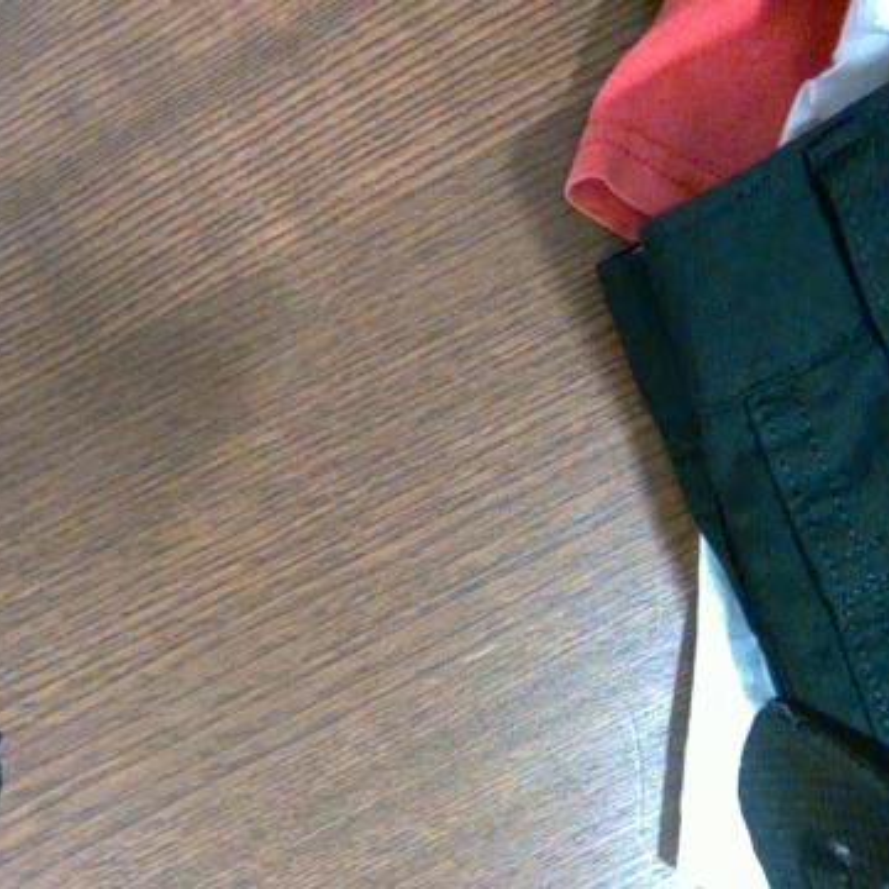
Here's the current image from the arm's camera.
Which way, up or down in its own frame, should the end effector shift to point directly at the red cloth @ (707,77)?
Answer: up
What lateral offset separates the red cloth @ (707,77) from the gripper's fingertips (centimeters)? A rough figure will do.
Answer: right 8 cm
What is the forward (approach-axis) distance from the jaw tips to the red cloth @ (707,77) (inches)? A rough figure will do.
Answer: 5 in
